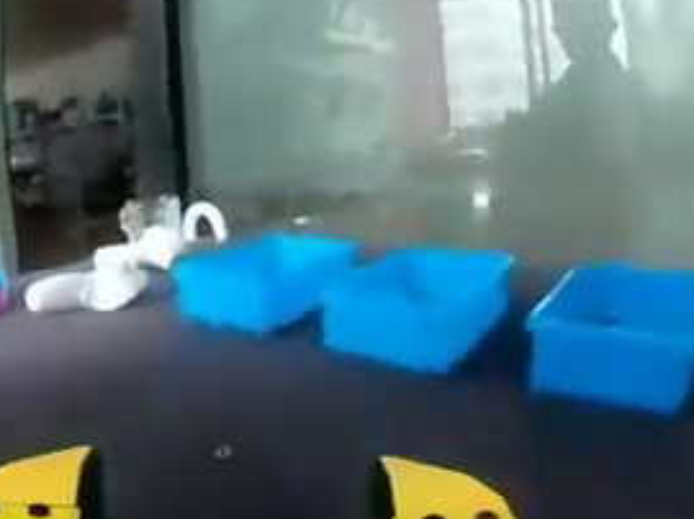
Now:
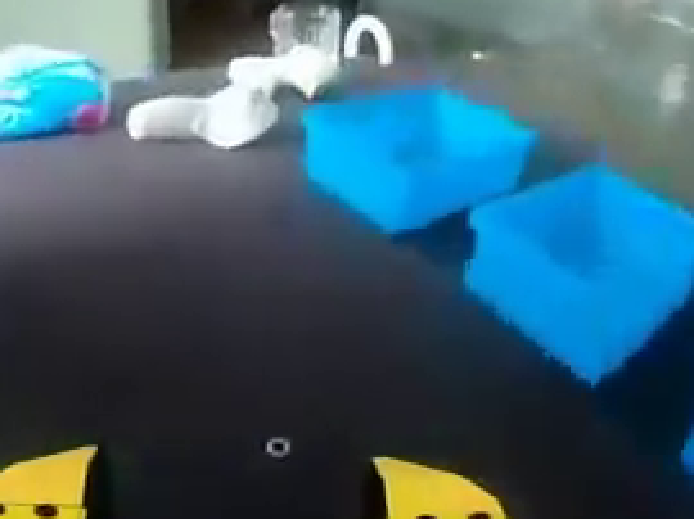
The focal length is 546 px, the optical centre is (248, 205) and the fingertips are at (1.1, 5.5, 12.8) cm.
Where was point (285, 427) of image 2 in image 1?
[225, 441]
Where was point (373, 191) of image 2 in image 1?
[244, 303]
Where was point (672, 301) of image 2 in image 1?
[493, 304]
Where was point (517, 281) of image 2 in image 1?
[368, 325]
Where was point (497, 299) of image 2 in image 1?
[352, 345]
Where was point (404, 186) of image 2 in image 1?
[268, 291]
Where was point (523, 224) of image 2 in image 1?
[363, 292]
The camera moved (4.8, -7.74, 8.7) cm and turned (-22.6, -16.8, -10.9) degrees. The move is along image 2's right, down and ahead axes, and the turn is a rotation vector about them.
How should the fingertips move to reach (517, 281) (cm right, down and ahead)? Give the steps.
Match in image 1: (368, 325)
Lens distortion: noticeable, but triangulation still works here
Corrected for the turn = (368, 325) rotated by (22.6, 16.8, 10.9) degrees = (543, 147)
Parallax in y = 147 - 281 = -134 px
Pixels from centre = 147 - 205 = -58 px
Depth = (focal length * move down - pixels from centre * move ahead) / parallax = (546 * (-7.74) - (-58) * 8.7) / (-134) = (-4226.04 - (-504.6)) / (-134) = -3721.44 / (-134) = 27.8 cm
Right of the camera ≈ 15.1 cm
Down from the camera ≈ 4.3 cm
Offset = (right, down, depth) - fingertips = (15.1, 4.3, 27.8) - (1.1, 5.5, 12.8) = (14.0, -1.2, 15.0) cm
Would closing now pinch that exact spot? no
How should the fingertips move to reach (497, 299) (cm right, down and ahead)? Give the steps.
Match in image 1: (352, 345)
Lens distortion: noticeable, but triangulation still works here
Corrected for the turn = (352, 345) rotated by (22.6, 16.8, 10.9) degrees = (517, 163)
Parallax in y = 163 - 299 = -136 px
Pixels from centre = 163 - 205 = -42 px
Depth = (focal length * move down - pixels from centre * move ahead) / parallax = (546 * (-7.74) - (-42) * 8.7) / (-136) = (-4226.04 - (-365.4)) / (-136) = -3860.64 / (-136) = 28.4 cm
Right of the camera ≈ 14.1 cm
Down from the camera ≈ 5.3 cm
Offset = (right, down, depth) - fingertips = (14.1, 5.3, 28.4) - (1.1, 5.5, 12.8) = (13.0, -0.2, 15.6) cm
Would closing now pinch that exact spot? no
